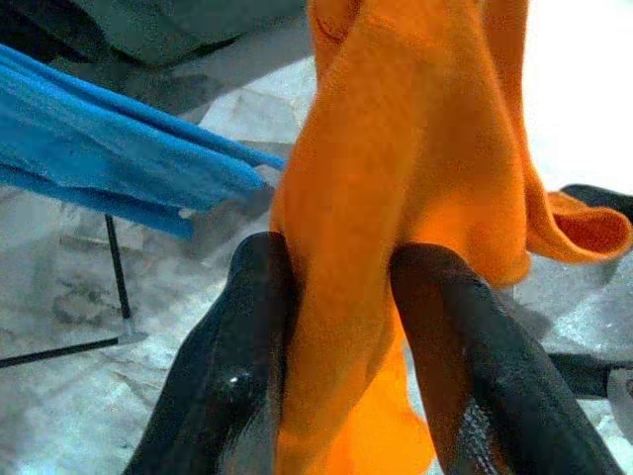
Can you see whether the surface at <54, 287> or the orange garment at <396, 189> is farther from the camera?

The surface at <54, 287> is the more distant one.

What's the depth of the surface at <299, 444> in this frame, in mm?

Roughly 85 mm.

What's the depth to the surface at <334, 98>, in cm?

About 6.9 cm from the camera.

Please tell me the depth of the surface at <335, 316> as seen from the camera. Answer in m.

The camera is 0.076 m from the surface at <335, 316>.

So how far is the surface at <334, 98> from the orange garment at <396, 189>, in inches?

Straight line: 0.8 in.

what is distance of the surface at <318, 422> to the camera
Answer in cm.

I'd estimate 8.4 cm.

